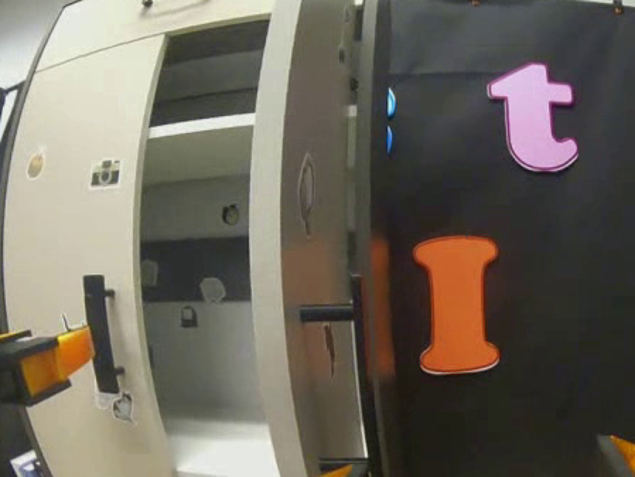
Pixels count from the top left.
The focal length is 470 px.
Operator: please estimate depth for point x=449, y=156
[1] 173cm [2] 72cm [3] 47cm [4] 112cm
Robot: 3
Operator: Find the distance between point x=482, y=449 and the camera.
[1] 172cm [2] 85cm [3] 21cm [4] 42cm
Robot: 4
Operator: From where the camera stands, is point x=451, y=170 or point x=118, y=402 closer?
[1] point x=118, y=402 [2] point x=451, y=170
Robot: 1
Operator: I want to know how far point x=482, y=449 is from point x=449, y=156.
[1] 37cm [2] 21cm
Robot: 1
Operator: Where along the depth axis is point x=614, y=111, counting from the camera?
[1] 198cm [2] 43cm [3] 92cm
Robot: 2
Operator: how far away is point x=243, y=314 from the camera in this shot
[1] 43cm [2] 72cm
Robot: 1
